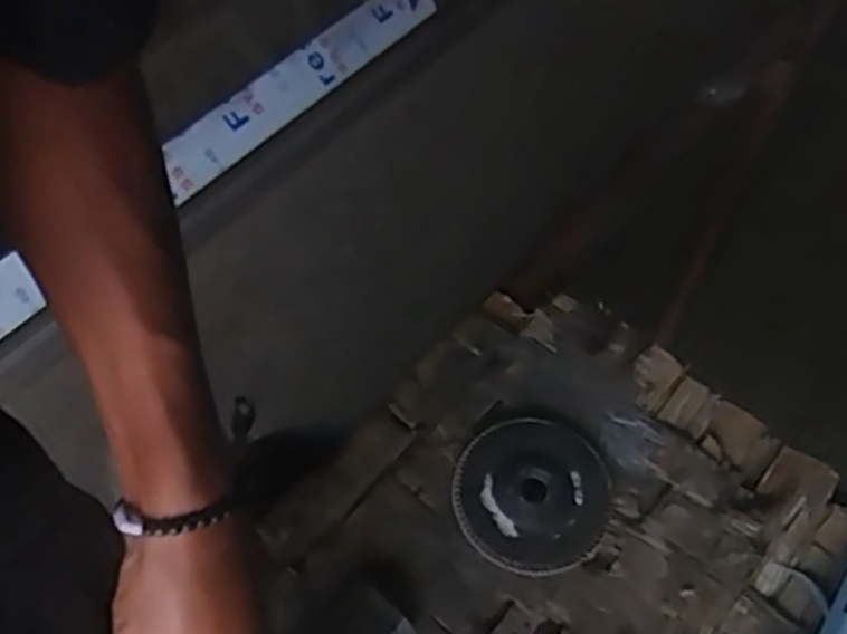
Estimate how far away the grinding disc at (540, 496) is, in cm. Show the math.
Endpoints: (531, 416), (531, 576)
Actual span ≈ 9.6 cm
Span in the image = 576 - 416 = 160 px
Focal length ≈ 870 px
Depth = focal length · actual span / span in the image = 870 · 9.6 / 160 = 52.2 cm
